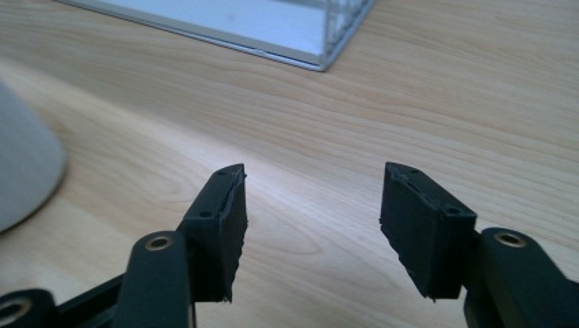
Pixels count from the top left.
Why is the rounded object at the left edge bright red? The rounded object at the left edge isn't red; it's pale grey.
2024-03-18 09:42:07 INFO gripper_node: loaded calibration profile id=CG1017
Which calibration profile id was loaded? CG1017
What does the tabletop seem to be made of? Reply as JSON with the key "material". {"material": "wood or wood-effect laminate"}
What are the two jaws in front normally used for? Gripping and picking up objects
How far do you reckon the spot at pixel (x=23, y=175) is from the surface at (x=32, y=219)? About 2.8 centimetres.
